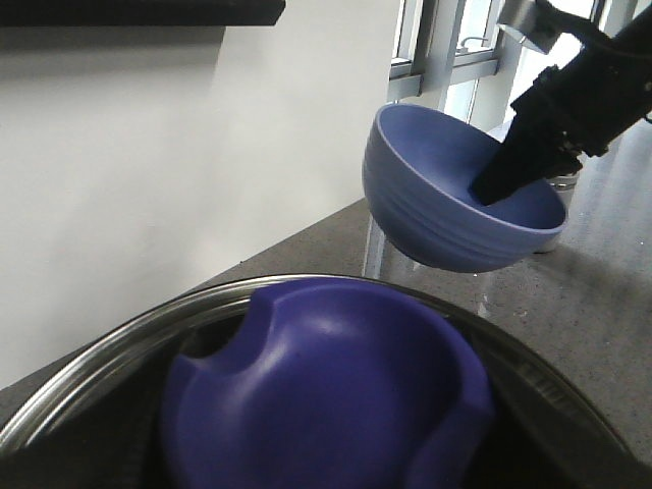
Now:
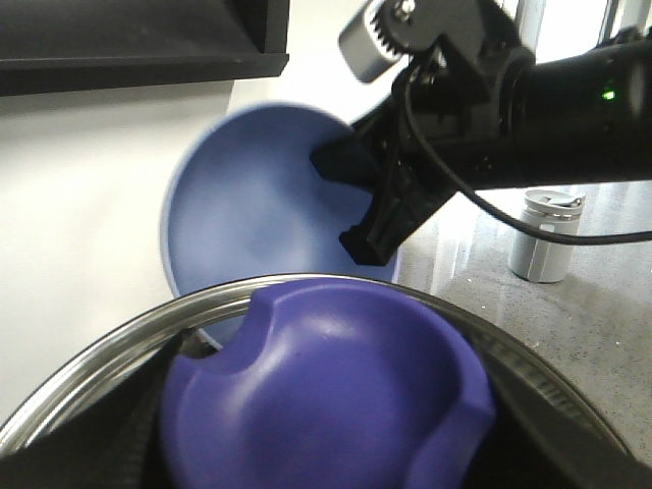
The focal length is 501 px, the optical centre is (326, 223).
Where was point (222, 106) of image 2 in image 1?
[211, 58]
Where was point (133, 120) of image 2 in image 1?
[116, 67]
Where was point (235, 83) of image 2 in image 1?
[227, 30]
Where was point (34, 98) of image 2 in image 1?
[6, 35]
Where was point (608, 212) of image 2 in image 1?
[597, 184]
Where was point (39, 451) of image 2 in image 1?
on the gripper
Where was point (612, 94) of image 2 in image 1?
moved
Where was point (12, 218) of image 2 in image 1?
out of view
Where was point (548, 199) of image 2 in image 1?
hidden
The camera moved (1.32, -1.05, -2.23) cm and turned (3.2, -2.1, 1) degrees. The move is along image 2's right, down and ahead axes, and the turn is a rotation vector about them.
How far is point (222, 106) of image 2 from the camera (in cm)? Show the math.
Same point in image 1: (211, 58)
Lens distortion: small
Without the rotation = (211, 58) rotated by (-3.2, 2.1, -1) degrees = (229, 91)
Disparity in y = 91 − 106 = -15 px
Pixels from centre = 91 − 223 = -132 px
Depth = (focal length × move down − pixels from centre × move ahead) ÷ disparity = (501 × (-1.05) − (-132) × (-2.23)) ÷ (-15) = (-526.05 − 294.36) ÷ (-15) = -820.41 ÷ (-15) = 54.7 cm
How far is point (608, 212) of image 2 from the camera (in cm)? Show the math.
Same point in image 1: (597, 184)
Lens distortion: small
Without the rotation = (597, 184) rotated by (-3.2, 2.1, -1) degrees = (620, 207)
Disparity in x = 620 − 608 = 12 px
Pixels from centre = 620 − 326 = 294 px
Depth = (focal length × move right − pixels from centre × move ahead) ÷ disparity = (501 × 1.32 − 294 × (-2.23)) ÷ 12 = (661.32 − (-655.62)) ÷ 12 = 1316.94 ÷ 12 = 109.7 cm
